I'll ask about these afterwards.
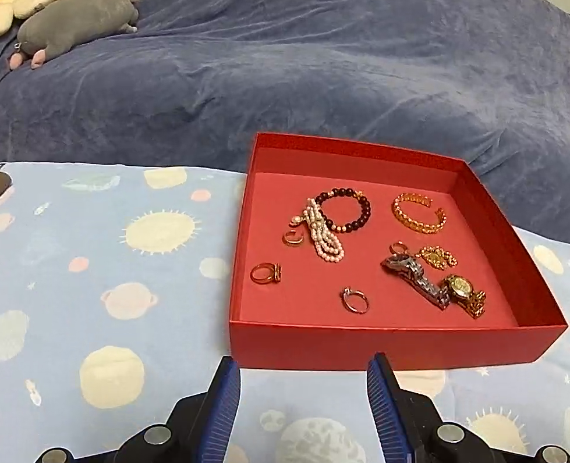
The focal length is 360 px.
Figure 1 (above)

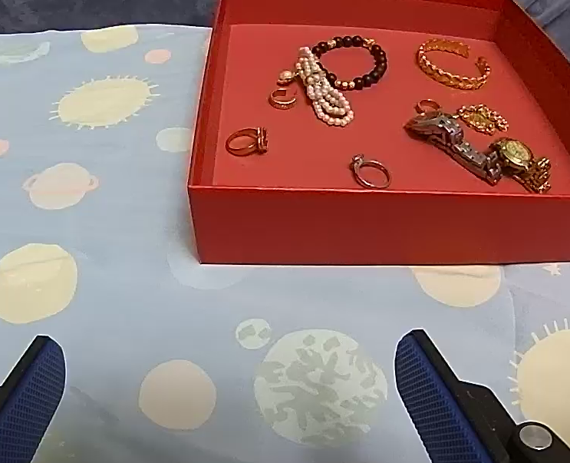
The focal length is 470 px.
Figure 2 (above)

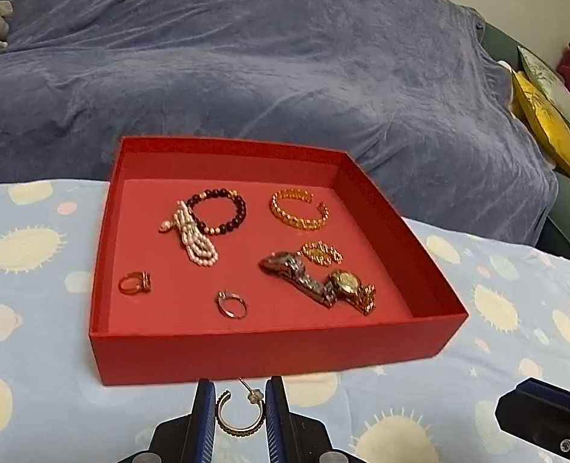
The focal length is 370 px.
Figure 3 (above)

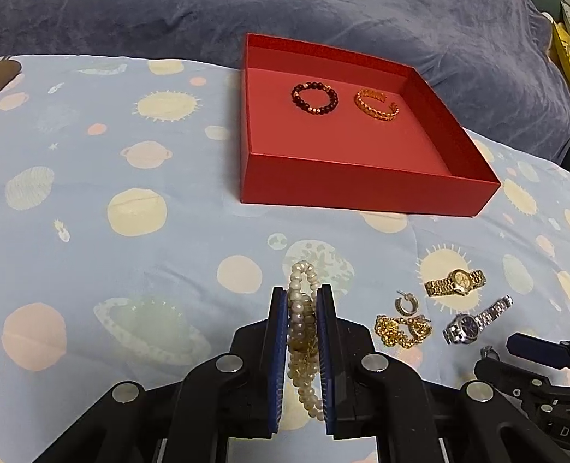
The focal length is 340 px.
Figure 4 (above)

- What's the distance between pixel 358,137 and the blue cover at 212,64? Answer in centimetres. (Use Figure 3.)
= 37.6
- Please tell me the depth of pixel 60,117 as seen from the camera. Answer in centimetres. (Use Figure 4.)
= 26.8
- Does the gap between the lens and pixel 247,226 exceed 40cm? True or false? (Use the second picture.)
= False.
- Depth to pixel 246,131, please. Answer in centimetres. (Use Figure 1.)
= 76.6
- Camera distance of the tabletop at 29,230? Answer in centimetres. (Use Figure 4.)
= 19.3
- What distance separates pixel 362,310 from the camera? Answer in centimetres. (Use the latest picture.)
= 22.3
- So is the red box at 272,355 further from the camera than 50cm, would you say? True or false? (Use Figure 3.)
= False.
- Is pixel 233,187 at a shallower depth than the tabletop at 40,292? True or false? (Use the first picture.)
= False.
